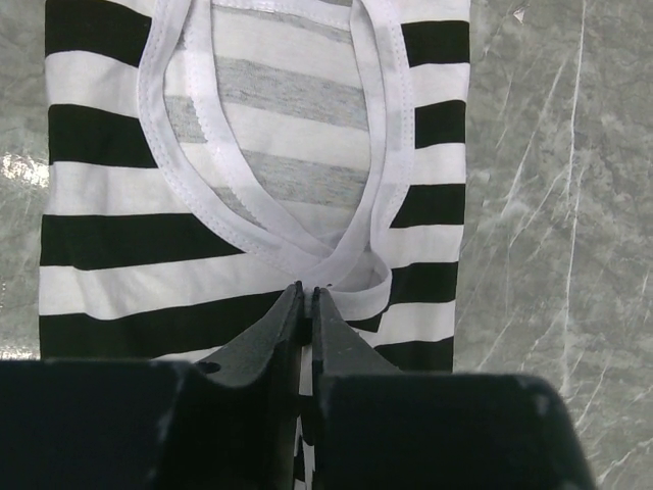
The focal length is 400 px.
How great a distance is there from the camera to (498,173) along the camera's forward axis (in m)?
0.220

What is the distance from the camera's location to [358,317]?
0.178 m

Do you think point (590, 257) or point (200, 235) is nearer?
point (200, 235)

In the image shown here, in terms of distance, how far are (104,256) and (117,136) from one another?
45mm

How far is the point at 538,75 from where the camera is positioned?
0.224m

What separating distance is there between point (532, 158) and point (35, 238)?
248mm

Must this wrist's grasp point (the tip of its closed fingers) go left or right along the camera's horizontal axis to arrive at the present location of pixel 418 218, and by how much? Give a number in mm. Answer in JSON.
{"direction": "right", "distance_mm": 49}

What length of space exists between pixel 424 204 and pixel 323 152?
0.052 m

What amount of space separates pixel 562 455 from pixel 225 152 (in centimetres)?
15.5

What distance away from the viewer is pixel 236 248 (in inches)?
6.56

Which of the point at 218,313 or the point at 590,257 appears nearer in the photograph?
the point at 218,313

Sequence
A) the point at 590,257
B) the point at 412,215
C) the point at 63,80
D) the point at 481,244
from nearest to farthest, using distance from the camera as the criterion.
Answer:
1. the point at 63,80
2. the point at 412,215
3. the point at 481,244
4. the point at 590,257

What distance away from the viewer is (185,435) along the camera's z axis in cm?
3.3

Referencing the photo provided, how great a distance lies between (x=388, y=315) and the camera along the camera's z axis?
0.185 m

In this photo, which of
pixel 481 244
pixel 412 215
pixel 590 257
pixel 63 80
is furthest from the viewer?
pixel 590 257

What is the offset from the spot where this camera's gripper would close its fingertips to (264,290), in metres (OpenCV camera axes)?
(-0.020, 0.001, 0.021)

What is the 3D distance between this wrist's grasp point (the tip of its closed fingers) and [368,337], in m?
0.048

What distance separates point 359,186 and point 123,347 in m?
0.119

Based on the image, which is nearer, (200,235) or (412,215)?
(200,235)

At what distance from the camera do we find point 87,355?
149 millimetres

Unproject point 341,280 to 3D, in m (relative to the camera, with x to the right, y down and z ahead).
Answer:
(0.007, 0.014, 0.178)

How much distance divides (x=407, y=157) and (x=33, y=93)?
156mm

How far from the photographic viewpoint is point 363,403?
3.2 cm

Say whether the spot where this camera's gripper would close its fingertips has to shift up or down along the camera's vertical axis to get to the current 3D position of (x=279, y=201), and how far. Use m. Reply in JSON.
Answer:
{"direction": "up", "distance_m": 0.038}

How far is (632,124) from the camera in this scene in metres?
0.247

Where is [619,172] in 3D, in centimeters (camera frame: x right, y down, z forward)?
(18.3, -4.7, 24.5)

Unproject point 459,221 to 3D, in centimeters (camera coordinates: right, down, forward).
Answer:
(6.3, -1.3, 18.8)
